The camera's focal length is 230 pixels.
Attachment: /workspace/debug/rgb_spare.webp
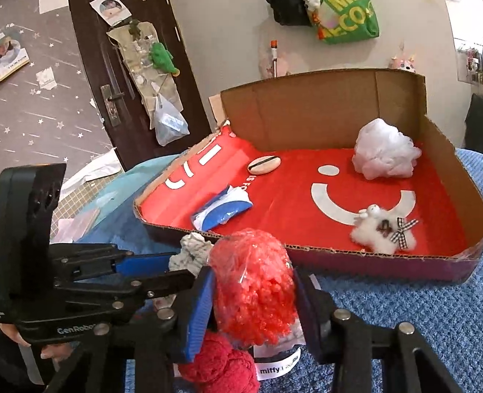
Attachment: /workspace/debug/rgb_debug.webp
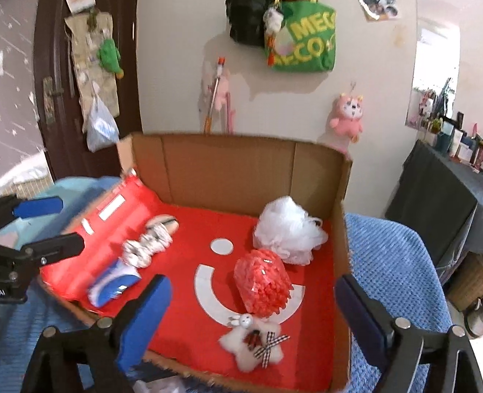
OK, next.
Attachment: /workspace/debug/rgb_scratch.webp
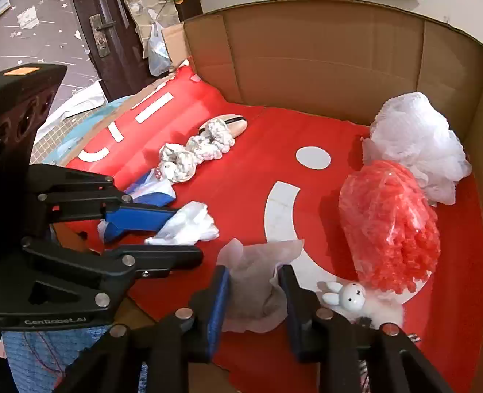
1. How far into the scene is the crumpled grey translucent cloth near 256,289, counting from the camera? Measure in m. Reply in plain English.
Estimated at 0.108 m.
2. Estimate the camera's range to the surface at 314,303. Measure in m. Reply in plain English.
It's about 0.080 m away.
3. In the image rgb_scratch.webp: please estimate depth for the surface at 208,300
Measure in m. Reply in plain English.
0.085 m or so.
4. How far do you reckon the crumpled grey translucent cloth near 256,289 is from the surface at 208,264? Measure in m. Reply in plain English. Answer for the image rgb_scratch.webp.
0.041 m or so.
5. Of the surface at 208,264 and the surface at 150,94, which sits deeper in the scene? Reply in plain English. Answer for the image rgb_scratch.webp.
The surface at 150,94 sits farther back.
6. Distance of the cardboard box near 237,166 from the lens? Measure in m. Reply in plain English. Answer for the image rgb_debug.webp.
The depth is 0.327 m.
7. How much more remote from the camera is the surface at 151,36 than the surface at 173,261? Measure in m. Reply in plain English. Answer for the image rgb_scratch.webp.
Depth difference is 0.765 m.
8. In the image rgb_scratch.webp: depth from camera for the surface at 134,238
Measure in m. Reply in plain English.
About 0.159 m from the camera.
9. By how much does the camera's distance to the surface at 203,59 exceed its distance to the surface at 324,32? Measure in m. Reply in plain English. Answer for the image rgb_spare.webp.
0.567 m.
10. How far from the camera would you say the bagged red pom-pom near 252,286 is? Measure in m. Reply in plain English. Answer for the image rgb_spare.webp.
About 0.092 m from the camera.
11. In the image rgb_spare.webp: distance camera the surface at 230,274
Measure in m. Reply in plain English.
About 0.100 m from the camera.
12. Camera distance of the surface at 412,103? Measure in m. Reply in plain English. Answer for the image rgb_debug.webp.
I'd say 0.852 m.
